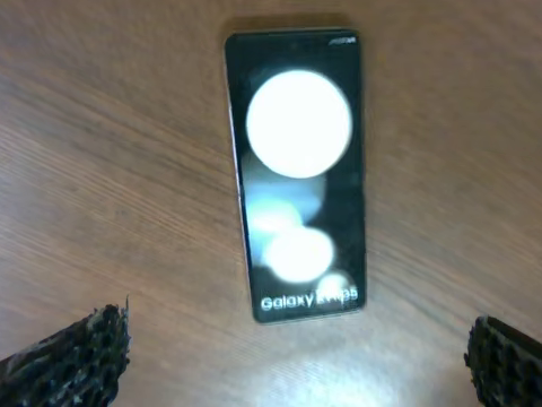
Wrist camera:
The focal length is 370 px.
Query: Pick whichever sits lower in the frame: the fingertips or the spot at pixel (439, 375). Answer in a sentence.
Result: In the frame, the spot at pixel (439, 375) appears lower than the fingertips.
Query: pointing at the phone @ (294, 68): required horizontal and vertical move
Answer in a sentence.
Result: Aligning the claw with the phone in the gripper's frame takes 1 cm to the left and 5 cm up.
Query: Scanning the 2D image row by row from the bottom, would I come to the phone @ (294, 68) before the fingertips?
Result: No.
